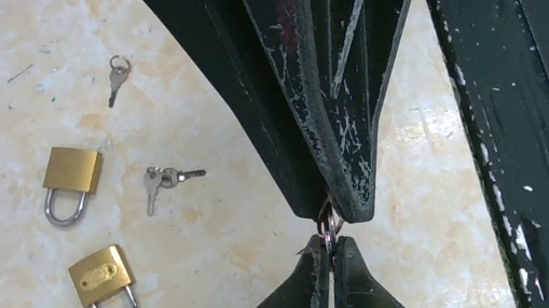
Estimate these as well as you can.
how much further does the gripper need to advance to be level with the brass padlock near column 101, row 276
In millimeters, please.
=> To be level with the brass padlock near column 101, row 276, the gripper must still advance 78 mm.
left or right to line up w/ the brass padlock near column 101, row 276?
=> Measured against the claw, the brass padlock near column 101, row 276 lies left.
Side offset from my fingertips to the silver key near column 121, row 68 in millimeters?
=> Seen from the wrist camera, the silver key near column 121, row 68 is offset from the fingertips by 168 mm to the left.
